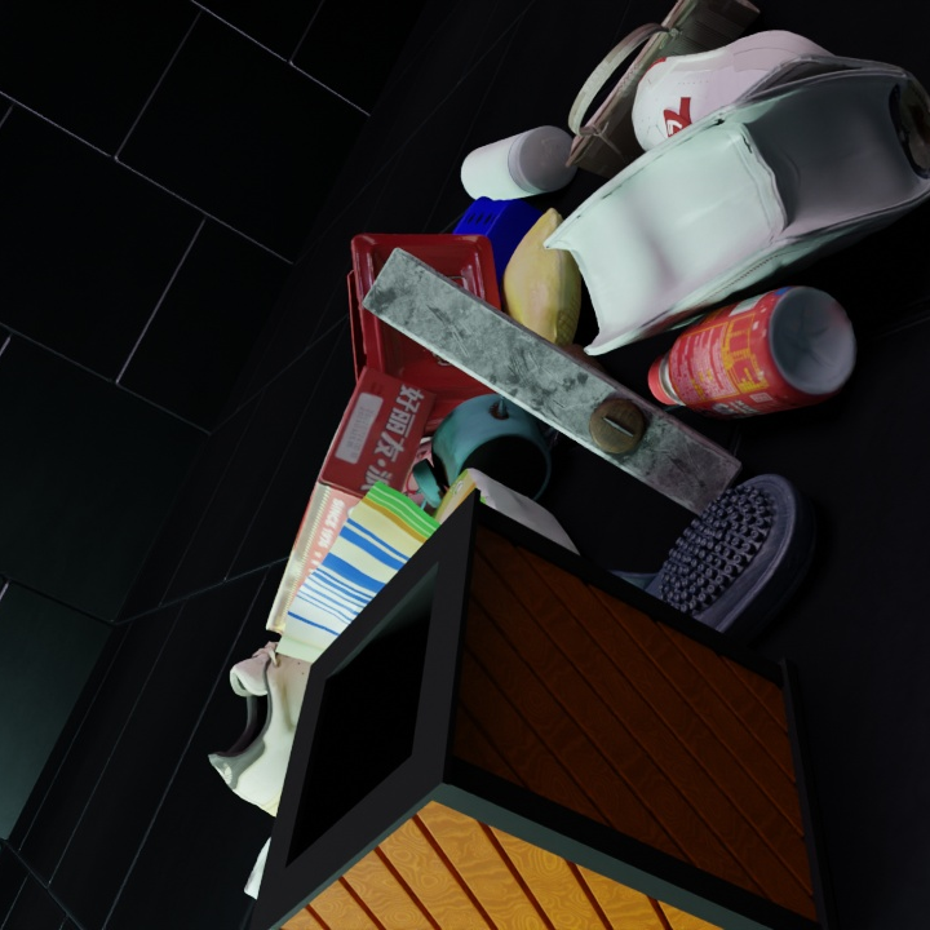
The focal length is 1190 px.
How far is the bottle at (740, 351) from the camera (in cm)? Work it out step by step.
Edges: (648, 378), (856, 338)
Physical size across the line of sight ≈ 11.6 cm
Size in the image = sqrt((856 - 648)^2 + (378 - 338)^2) = 212 px
Distance = focal length * physical size / size in the image = 1190 * 11.6 / 212 = 65.1 cm
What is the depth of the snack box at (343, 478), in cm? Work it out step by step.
Edges: (386, 373), (277, 633)
Physical size across the line of sight ≈ 21.8 cm
Size in the image = sqrt((386 - 277)^2 + (633 - 373)^2) = 282 px
Distance = focal length * physical size / size in the image = 1190 * 21.8 / 282 = 92.0 cm
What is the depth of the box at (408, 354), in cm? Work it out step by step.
Edges: (424, 233), (424, 433)
Physical size across the line of sight ≈ 17.2 cm
Size in the image = 433 - 233 = 200 px
Distance = focal length * physical size / size in the image = 1190 * 17.2 / 200 = 102.3 cm
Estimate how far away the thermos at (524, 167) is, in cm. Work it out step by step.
Edges: (459, 174), (571, 150)
Physical size across the line of sight ≈ 12.6 cm
Size in the image = sqrt((571 - 459)^2 + (174 - 150)^2) = 115 px
Distance = focal length * physical size / size in the image = 1190 * 12.6 / 115 = 130.4 cm
